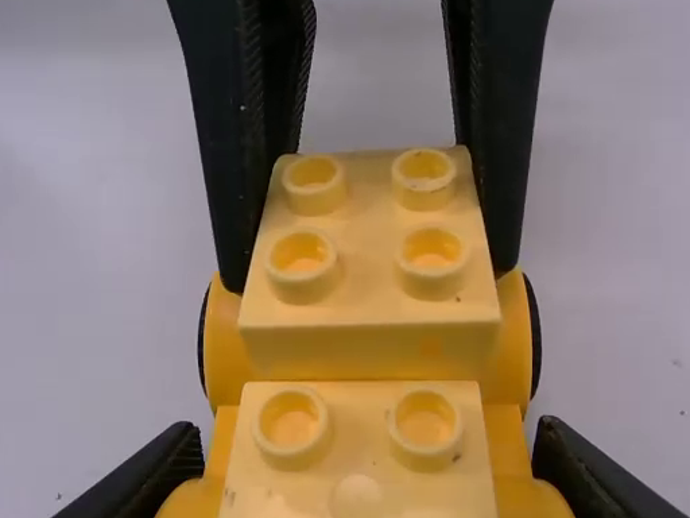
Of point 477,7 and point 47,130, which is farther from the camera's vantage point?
point 47,130

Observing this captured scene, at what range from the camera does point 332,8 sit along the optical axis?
253mm

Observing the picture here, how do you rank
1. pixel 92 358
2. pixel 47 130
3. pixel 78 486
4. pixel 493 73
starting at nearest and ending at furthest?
1. pixel 493 73
2. pixel 78 486
3. pixel 92 358
4. pixel 47 130

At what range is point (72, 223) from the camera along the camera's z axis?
0.525ft

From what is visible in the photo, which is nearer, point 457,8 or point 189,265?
point 457,8

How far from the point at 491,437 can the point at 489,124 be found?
0.045 meters

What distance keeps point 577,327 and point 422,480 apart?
7.6 cm

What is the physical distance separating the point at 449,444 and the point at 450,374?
1.2 cm

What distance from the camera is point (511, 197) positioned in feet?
0.242

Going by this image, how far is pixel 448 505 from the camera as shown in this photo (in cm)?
6.0

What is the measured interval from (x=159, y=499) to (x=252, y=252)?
3.8 cm

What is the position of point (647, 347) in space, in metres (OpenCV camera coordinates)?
(0.068, 0.020, 0.117)

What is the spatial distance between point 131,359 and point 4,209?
0.080 meters

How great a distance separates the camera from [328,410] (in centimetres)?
6.7

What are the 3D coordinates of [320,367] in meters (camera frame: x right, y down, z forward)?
(-0.003, 0.015, 0.072)

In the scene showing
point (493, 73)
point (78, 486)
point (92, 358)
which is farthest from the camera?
point (92, 358)

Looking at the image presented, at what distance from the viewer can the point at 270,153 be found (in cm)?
9.6

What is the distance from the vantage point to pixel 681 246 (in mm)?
136

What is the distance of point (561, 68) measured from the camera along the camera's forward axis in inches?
7.96

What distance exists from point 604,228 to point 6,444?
6.03 inches

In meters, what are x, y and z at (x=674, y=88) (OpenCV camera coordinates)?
(0.121, -0.062, 0.188)

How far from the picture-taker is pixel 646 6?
0.235 m

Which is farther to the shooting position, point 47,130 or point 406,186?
point 47,130
